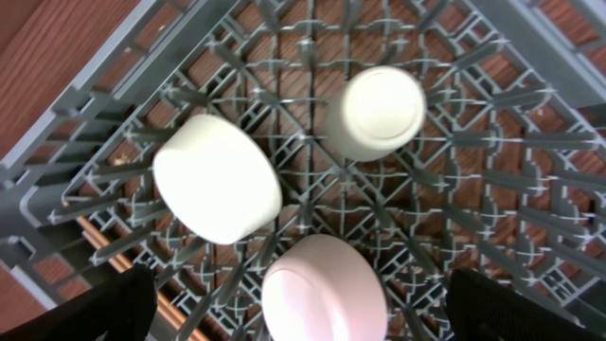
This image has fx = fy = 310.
proximity winner pixel 437,114 vs pixel 124,25: pixel 124,25
pixel 393,51 → pixel 19,43 length (centimetres): 42.9
depth to pixel 393,51 (centimetres): 25.5
pixel 19,43 camera distance (centimetres): 36.3
pixel 451,233 ↔ pixel 574,155 distance (centimetres): 15.0
true distance pixel 124,25 to pixel 437,114 (centimetres): 30.3
viewer distance to pixel 405,50 (centimetres): 32.1
